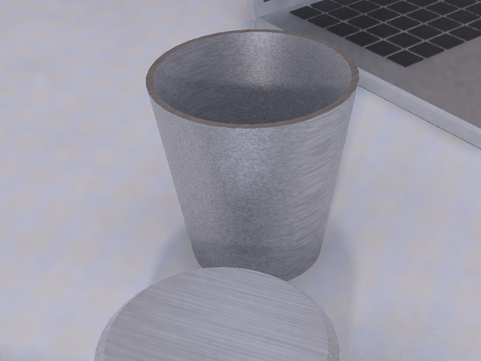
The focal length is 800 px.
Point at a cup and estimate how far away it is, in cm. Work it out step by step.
Pixel: (254, 168)
Opposite edges: (160, 136), (340, 164)
Span in pixels = √((340 − 160)² + (164 − 136)²) = 182 px
Physical span ≈ 7.4 cm
Distance from the camera = focal length × physical span ÷ span in pixels = 800 × 7.4 ÷ 182 = 32.5 cm
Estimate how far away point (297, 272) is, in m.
0.350
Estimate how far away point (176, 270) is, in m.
0.359
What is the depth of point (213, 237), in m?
0.334
